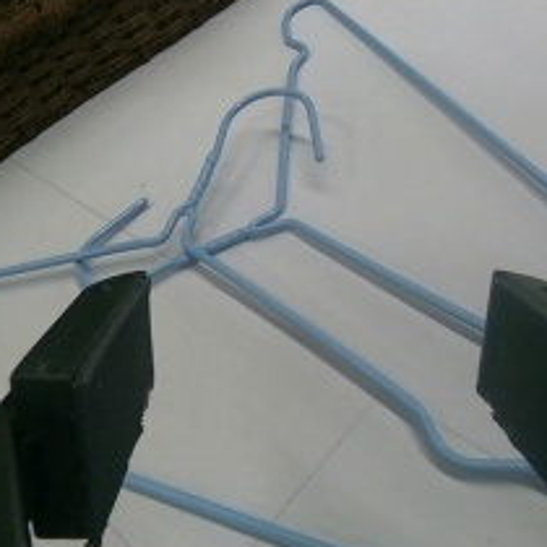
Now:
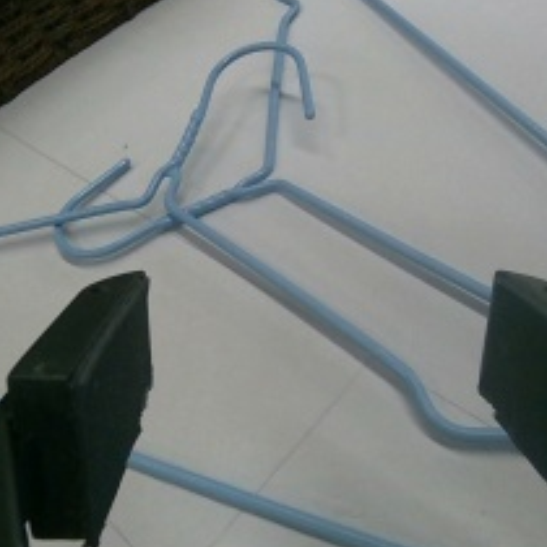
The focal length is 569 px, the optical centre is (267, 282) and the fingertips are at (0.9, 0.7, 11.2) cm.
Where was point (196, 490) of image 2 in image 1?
[214, 519]
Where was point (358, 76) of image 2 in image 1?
[364, 120]
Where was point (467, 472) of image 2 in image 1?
[475, 503]
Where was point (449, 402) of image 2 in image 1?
[456, 434]
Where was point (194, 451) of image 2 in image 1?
[211, 481]
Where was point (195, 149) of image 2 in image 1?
[210, 189]
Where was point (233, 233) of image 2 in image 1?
[246, 270]
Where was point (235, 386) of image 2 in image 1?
[250, 418]
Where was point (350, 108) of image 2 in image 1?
[358, 149]
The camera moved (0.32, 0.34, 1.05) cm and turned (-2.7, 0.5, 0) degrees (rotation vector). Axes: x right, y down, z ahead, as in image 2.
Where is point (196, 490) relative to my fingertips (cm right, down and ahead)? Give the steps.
Match in image 1: (214, 519)
Lens distortion: small
Without the rotation = (214, 519) rotated by (2.7, -0.5, 0) degrees = (210, 488)
Shift in x = 210 − 196 = 14 px
Pixels from centre = 210 − 267 = -57 px
Depth = (focal length × move right − pixels from centre × move ahead) / shift = (569 × 0.32 − (-57) × 1.05) / 14 = (182.08 − (-59.85)) / 14 = 241.93 / 14 = 17.3 cm
Right of the camera = (x − centre x) × depth / focal length = (196 − 267) × 17.3 / 569 = -2.2 cm
Down from the camera = (y − centre y) × depth / focal length = (490 − 282) × 17.3 / 569 = 6.3 cm
From the fingertips = (right, down, depth) − fingertips = (-2.2, 6.3, 17.3) − (0.9, 0.7, 11.2) = (-3.1, 5.6, 6.1) cm
Between the fingers? no
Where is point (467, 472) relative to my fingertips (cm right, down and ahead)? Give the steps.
Match in image 1: (475, 503)
Lens distortion: small
Without the rotation = (475, 503) rotated by (2.7, -0.5, 0) degrees = (466, 472)
Shift in x = 466 − 467 = -1 px, too small to triangulate
Depth ≈ 15.7 cm
Right of the camera = (x − centre x) × depth / focal length = (467 − 267) × 15.7 / 569 = 5.5 cm
Down from the camera = (y − centre y) × depth / focal length = (472 − 282) × 15.7 / 569 = 5.2 cm
From the fingertips = (right, down, depth) − fingertips = (5.5, 5.2, 15.7) − (0.9, 0.7, 11.2) = (4.6, 4.5, 4.5) cm
Between the fingers? no
